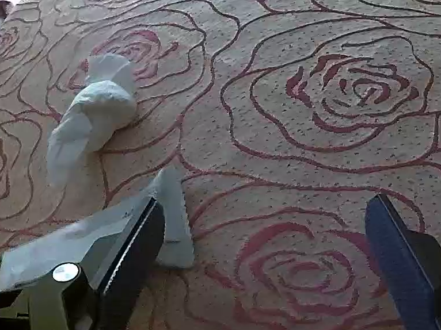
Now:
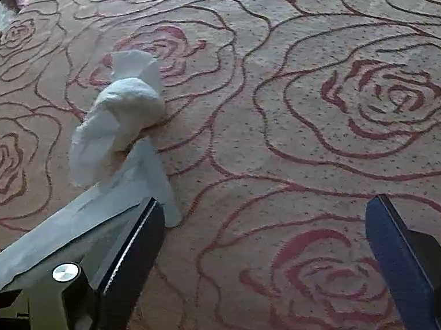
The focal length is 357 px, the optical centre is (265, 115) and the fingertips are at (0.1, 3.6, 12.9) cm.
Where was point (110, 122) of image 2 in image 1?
[84, 124]
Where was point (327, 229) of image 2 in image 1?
[291, 222]
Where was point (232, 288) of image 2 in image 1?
[199, 282]
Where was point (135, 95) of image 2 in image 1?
[106, 97]
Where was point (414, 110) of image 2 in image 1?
[379, 103]
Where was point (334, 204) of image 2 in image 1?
[298, 198]
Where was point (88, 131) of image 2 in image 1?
[63, 134]
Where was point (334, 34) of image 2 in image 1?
[301, 31]
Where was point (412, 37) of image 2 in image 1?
[379, 30]
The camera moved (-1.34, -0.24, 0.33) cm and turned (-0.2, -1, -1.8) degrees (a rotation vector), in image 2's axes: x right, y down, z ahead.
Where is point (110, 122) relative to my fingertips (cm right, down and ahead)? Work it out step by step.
Match in image 1: (84, 124)
Lens distortion: too large to triangulate
Estimated depth ≈ 16.2 cm
Right of the camera ≈ -7.5 cm
Down from the camera ≈ 0.4 cm
From the fingertips = (right, down, depth) - fingertips = (-7.5, 0.4, 16.2) - (0.1, 3.6, 12.9) = (-7.6, -3.2, 3.3) cm
Between the fingers? no
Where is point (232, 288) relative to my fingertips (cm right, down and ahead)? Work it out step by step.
Match in image 1: (199, 282)
Lens distortion: too large to triangulate
Estimated depth ≈ 13.0 cm
Right of the camera ≈ -1.3 cm
Down from the camera ≈ 7.0 cm
From the fingertips = (right, down, depth) - fingertips = (-1.3, 7.0, 13.0) - (0.1, 3.6, 12.9) = (-1.4, 3.4, 0.1) cm
Between the fingers? no
